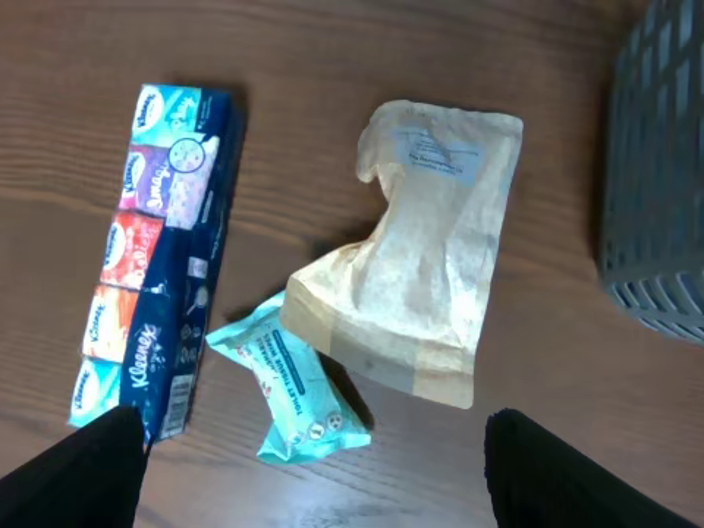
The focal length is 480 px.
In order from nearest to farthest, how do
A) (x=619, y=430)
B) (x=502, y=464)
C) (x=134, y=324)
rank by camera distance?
(x=502, y=464), (x=134, y=324), (x=619, y=430)

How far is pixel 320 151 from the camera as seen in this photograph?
1.320ft

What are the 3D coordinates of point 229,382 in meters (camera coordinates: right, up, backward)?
(-0.100, -0.096, -0.382)

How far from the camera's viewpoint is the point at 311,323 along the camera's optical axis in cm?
32.5

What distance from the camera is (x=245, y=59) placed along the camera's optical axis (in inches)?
16.51

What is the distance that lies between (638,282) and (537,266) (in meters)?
0.093

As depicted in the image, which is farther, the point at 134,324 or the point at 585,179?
the point at 585,179

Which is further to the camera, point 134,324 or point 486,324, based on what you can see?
point 486,324

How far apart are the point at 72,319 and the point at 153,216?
0.466 ft

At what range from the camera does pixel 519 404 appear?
1.202ft

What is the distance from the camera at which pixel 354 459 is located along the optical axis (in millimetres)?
369

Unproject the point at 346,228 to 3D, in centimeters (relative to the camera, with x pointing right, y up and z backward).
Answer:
(-0.5, 2.9, -39.2)

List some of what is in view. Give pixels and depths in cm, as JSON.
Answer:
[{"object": "tan pouch", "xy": [420, 251], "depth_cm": 35.1}, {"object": "blue tissue pack", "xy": [159, 264], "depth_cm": 33.3}, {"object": "container", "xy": [701, 191], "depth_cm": 21.9}, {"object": "small teal packet", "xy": [288, 385], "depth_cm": 32.9}]

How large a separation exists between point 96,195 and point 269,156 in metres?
0.162

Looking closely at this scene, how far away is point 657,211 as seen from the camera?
265 millimetres

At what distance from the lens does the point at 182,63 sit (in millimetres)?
423

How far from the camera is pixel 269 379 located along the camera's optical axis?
33.1 cm

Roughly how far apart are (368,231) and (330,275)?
0.231ft
